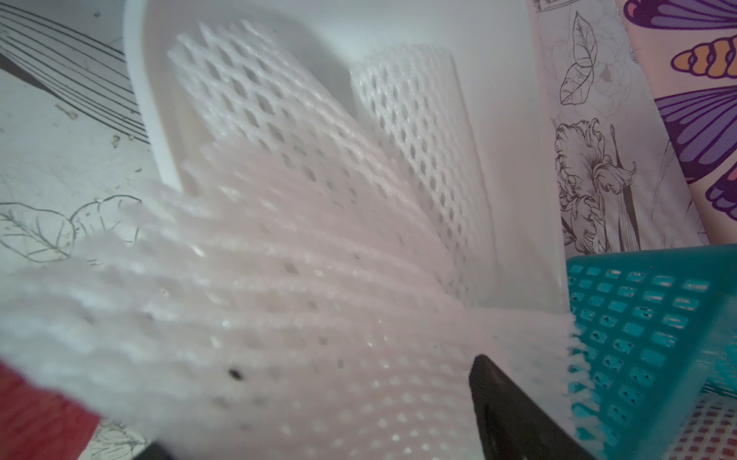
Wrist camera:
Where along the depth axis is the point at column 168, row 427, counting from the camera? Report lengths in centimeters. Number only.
5.4

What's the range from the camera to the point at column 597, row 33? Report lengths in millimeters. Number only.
210

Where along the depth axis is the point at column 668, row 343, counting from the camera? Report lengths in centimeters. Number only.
12.3

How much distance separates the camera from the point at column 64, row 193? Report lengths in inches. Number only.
5.2

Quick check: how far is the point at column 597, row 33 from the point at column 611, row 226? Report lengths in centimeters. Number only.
15.3

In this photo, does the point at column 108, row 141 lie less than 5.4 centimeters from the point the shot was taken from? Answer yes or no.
no

